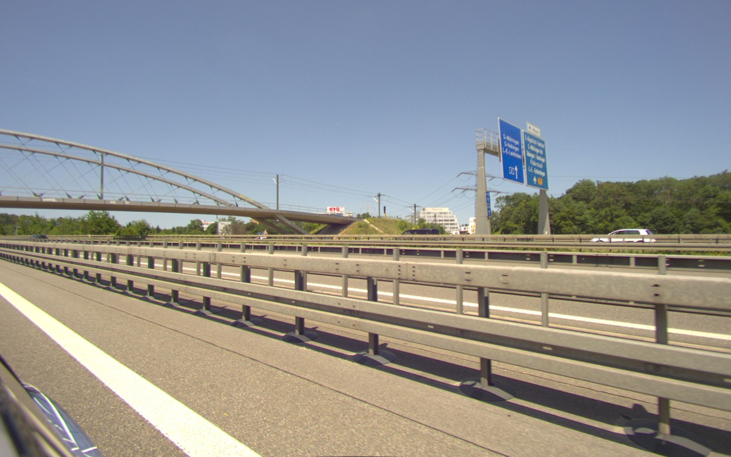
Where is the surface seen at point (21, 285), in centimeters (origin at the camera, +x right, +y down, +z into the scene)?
(-1017, 169, 1142)

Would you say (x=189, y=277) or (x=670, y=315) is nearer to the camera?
(x=670, y=315)

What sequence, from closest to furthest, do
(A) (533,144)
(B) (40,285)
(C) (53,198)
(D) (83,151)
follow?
(B) (40,285) → (A) (533,144) → (D) (83,151) → (C) (53,198)

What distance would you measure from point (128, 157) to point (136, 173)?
1011 cm

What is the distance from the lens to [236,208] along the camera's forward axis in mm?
75356

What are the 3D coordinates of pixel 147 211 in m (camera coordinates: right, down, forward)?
(-34.46, -2.47, 61.64)

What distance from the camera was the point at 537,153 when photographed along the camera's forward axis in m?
34.6

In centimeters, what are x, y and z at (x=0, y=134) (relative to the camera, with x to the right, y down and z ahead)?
(-4462, -1114, 4713)

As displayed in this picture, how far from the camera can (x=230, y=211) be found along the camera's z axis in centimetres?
6426

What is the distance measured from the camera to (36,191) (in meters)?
48.4

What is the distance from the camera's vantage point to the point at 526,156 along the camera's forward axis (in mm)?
32881

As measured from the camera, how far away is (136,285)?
1109 cm

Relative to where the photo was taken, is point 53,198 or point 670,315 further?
point 53,198

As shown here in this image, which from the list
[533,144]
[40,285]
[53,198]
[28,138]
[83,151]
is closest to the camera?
[40,285]

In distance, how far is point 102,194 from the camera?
5284cm

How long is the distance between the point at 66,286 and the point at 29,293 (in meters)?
1.24

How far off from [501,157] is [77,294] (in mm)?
27579

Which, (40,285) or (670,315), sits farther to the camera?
(40,285)

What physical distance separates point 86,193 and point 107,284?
166 ft

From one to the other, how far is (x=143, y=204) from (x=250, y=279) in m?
52.0

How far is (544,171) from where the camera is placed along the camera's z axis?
35720 millimetres

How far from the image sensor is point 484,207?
91.7ft

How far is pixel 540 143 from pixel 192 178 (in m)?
50.8
